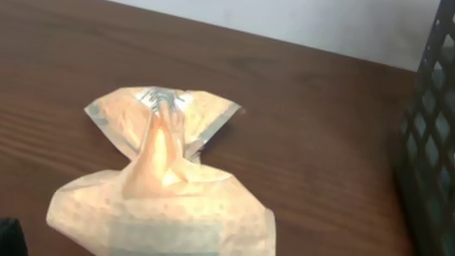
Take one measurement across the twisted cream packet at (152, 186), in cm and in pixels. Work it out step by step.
Actual size ≈ 11.9 cm
Endpoints: (61, 186), (244, 186)
Size in the image = 244 − 61 = 183 px
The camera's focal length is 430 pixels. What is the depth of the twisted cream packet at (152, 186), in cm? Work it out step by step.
Depth = focal length × actual size / size in the image = 430 × 11.9 / 183 = 28.0 cm
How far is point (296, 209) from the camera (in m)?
0.339
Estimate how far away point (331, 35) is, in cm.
60.1
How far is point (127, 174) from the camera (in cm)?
27.5
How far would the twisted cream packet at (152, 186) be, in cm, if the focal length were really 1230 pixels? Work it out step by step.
Depth = focal length × actual size / size in the image = 1230 × 11.9 / 183 = 80.0 cm
